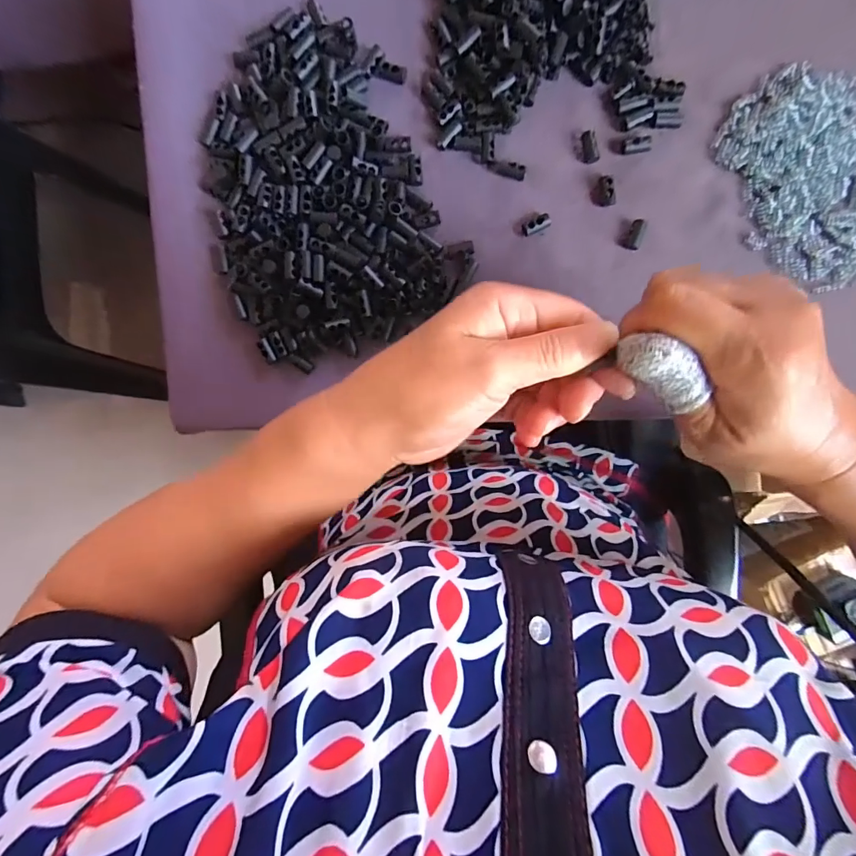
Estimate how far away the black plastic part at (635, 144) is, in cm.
28.8
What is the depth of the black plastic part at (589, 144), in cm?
28.9
